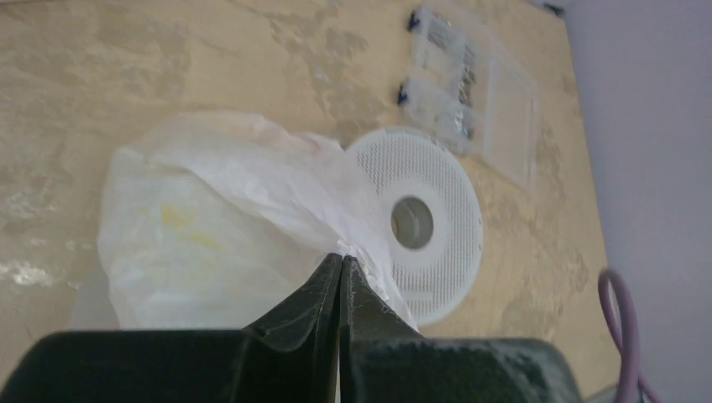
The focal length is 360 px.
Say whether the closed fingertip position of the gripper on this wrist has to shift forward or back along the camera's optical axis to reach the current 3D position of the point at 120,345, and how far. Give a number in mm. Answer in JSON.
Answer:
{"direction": "back", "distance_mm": 116}

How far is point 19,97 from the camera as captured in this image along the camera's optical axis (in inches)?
10.60

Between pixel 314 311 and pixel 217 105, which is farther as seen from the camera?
pixel 217 105

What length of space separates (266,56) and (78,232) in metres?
0.238

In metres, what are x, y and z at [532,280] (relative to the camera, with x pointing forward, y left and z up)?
(0.547, -0.261, -0.116)

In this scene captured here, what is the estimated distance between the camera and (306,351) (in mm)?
62

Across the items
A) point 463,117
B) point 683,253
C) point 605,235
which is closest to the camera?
point 463,117

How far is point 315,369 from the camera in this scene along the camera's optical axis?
7.0 centimetres

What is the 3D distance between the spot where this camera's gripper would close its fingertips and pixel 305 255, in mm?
113

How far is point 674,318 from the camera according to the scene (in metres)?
0.595

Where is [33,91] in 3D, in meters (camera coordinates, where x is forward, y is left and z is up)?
(0.274, 0.252, 0.087)

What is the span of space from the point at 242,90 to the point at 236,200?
0.163 m

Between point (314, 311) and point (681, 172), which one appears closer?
point (314, 311)

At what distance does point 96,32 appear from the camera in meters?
0.302

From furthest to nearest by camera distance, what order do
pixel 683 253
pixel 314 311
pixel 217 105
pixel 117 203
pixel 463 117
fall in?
pixel 683 253 → pixel 463 117 → pixel 217 105 → pixel 117 203 → pixel 314 311

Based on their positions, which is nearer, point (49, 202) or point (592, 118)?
point (49, 202)

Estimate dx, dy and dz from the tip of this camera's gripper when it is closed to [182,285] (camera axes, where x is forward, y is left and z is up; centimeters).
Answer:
(9.5, 11.3, -3.1)

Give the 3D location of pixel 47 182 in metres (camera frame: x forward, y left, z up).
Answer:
(0.269, 0.237, 0.017)

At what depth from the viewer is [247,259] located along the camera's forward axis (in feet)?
0.830

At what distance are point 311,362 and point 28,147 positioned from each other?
32.2 centimetres

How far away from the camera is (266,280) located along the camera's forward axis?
25.5 cm

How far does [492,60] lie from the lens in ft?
1.902

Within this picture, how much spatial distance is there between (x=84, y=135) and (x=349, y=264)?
278 mm

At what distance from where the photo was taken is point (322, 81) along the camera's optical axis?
1.351 ft

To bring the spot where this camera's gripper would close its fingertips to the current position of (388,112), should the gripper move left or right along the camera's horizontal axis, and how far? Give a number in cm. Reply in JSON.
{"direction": "right", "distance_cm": 4.1}

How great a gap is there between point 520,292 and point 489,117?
0.267 meters

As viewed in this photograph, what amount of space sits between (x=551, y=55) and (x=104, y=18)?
71.1cm
